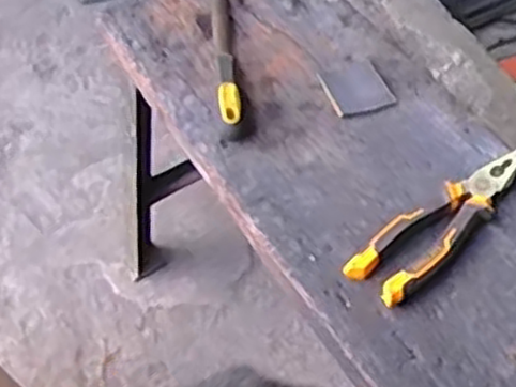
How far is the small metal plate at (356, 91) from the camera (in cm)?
78.5
